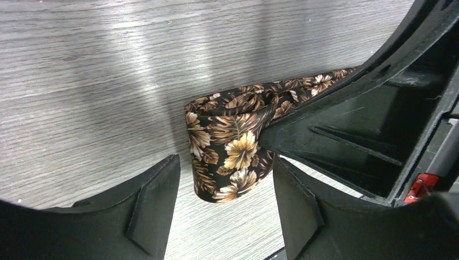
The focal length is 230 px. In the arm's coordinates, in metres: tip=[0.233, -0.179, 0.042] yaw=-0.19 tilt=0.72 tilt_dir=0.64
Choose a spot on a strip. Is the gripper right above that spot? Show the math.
Strip: pixel (228, 116)
Going straight down, the gripper lands at: (225, 159)
Gap right in the image: about -0.003 m
Gap up in the image: about 0.032 m
Image right, in the arm's axes = (cos(yaw), sin(yaw)) = (cos(-0.19), sin(-0.19)) = (0.982, -0.189)
Image up, in the arm's axes = (-sin(yaw), cos(yaw)) = (0.189, 0.982)
Move = gap right * image right + gap up * image up = -0.003 * (0.982, -0.189) + 0.032 * (0.189, 0.982) = (0.003, 0.032) m
New position = tip + move = (0.233, -0.179) + (0.003, 0.032) = (0.236, -0.147) m
Length of the move = sqrt(0.003^2 + 0.032^2) = 0.032 m
Lined up (within 0.02 m)? 0.032 >= 0.02, so no
